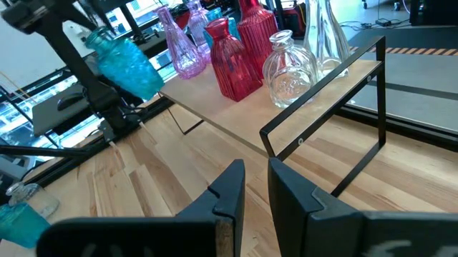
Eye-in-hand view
> Which way should the wrist shift in the image, right or left, to go from hovering above the teal vase at (126, 67) to hovering above the narrow red vase at (237, 77)?
right
> If you sort the narrow red vase at (237, 77) and the teal vase at (126, 67) by negative x ascending, which is at index 0, the narrow red vase at (237, 77) or the teal vase at (126, 67)?
the narrow red vase
